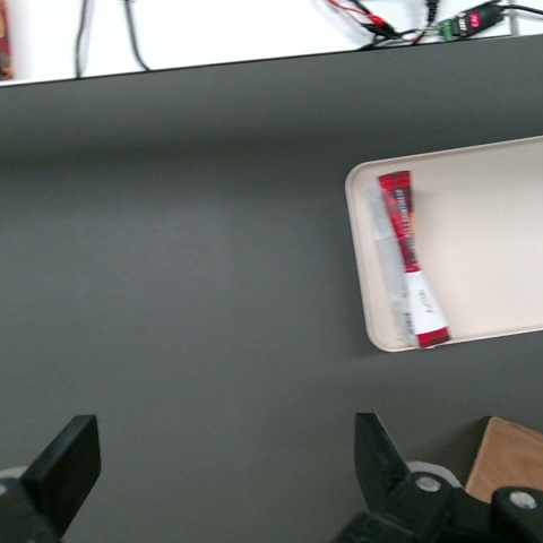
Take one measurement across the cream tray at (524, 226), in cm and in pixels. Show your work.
True size: about 26.7 cm
Edges: (476, 146), (505, 335)
Size in the image = sqrt((505 - 476)^2 + (335 - 146)^2) = 191 px
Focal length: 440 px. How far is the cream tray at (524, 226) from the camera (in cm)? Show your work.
Distance from the camera = focal length * true size / size in the image = 440 * 26.7 / 191 = 61.5 cm
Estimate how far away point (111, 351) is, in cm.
62.7
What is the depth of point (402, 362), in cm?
61.2
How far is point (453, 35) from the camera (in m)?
0.621
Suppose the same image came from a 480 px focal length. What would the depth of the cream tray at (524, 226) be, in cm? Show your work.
Distance from the camera = focal length * true size / size in the image = 480 * 26.7 / 191 = 67.1 cm
